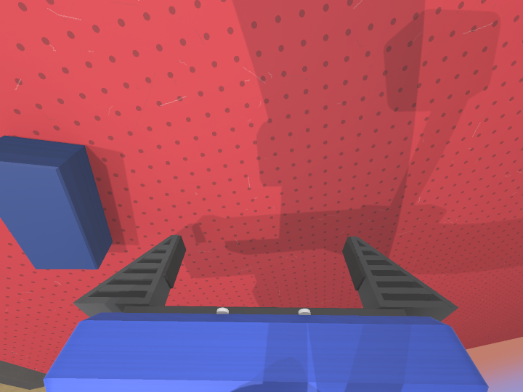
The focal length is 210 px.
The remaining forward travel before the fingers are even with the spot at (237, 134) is 3.0 cm.
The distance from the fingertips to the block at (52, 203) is 11.1 cm.
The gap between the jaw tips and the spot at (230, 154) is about 5.9 cm.
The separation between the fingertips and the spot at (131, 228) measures 9.6 cm.
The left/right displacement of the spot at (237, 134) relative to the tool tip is 1.5 cm to the left.
